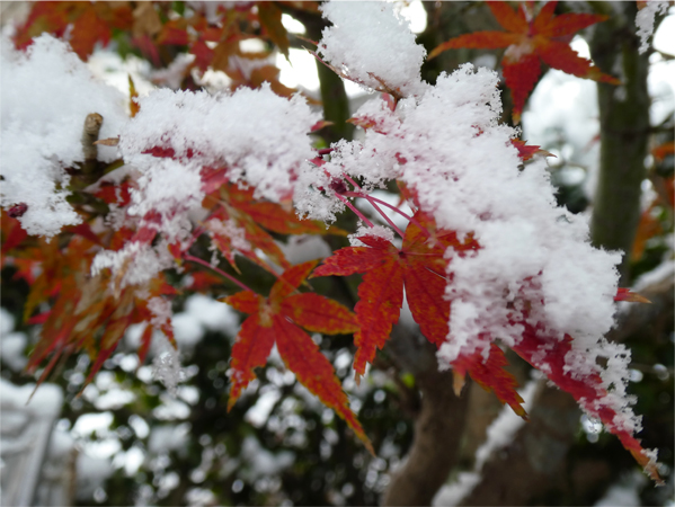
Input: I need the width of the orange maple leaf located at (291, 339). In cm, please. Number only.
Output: 4.5
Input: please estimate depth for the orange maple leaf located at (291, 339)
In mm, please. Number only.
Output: 171
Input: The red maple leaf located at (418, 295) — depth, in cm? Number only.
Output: 13.1
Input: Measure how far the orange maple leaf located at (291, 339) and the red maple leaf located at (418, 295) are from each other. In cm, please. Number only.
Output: 5.7
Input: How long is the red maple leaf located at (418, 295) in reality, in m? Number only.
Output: 0.060
